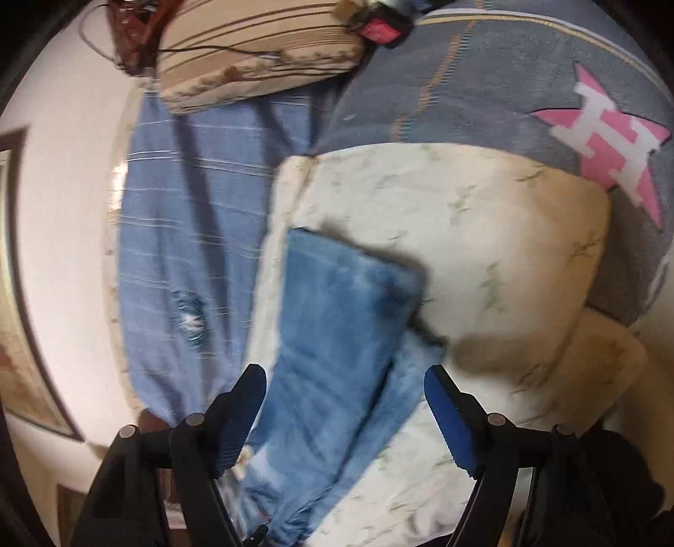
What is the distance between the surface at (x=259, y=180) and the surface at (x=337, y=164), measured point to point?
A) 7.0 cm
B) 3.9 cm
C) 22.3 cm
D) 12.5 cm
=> C) 22.3 cm
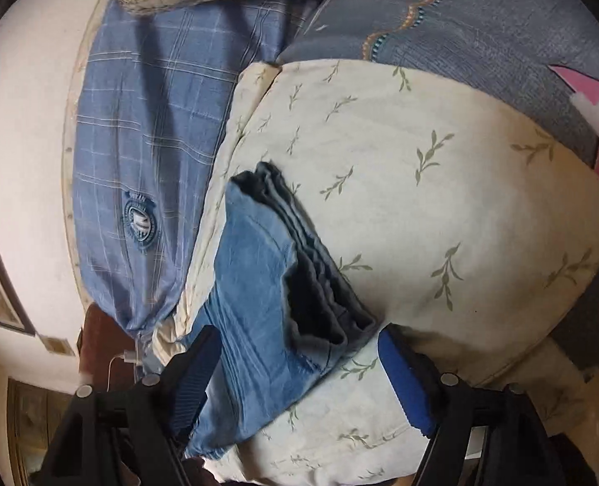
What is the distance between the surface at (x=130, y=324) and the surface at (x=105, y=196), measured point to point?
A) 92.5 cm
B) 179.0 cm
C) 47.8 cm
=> C) 47.8 cm
